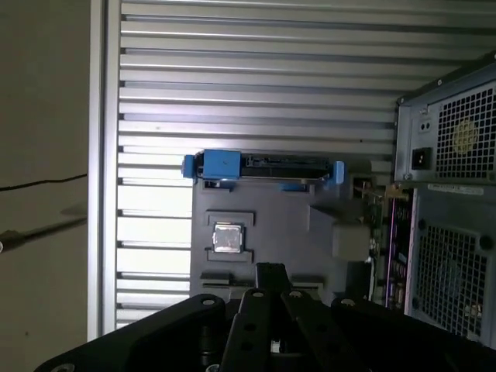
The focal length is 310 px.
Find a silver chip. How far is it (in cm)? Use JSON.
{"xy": [225, 237], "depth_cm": 36.2}
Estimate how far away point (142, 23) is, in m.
0.37
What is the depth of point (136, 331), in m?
0.09
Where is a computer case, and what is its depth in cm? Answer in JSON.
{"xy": [449, 194], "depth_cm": 27.1}
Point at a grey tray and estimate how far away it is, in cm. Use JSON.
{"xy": [287, 225], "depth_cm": 37.4}
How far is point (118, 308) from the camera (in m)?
0.39
